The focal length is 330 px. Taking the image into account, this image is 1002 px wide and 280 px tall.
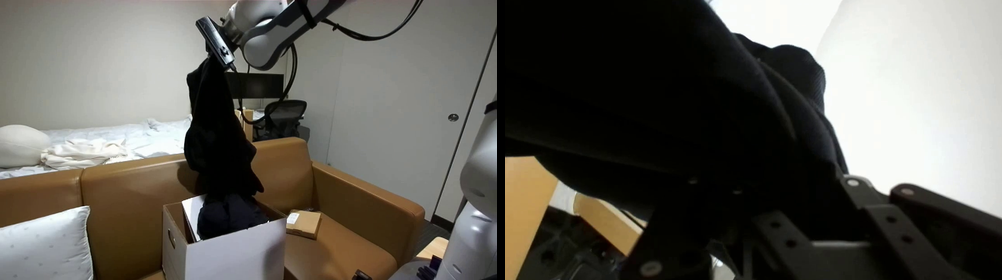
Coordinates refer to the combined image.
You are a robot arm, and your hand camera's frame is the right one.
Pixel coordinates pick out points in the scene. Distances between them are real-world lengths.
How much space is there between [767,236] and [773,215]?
0.038 ft

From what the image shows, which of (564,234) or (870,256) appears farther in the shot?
(564,234)

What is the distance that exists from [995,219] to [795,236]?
0.067 meters

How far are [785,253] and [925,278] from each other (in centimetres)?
3.3

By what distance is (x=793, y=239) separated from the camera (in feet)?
0.301

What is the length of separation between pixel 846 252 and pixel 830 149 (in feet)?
0.176

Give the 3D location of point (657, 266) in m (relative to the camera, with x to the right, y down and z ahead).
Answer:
(-0.024, 0.032, 0.085)

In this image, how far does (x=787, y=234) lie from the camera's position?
94mm

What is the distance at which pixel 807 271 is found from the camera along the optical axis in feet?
0.251

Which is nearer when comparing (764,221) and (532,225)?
(764,221)

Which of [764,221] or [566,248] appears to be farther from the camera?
[566,248]

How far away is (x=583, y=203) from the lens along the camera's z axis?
2.733ft

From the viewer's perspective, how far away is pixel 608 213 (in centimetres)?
80.4

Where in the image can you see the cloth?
[680, 93]

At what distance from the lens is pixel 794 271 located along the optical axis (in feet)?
0.260

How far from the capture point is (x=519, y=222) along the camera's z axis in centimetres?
61.5

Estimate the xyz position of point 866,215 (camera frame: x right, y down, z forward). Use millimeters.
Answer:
(35, 23, 102)

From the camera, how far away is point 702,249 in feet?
0.300
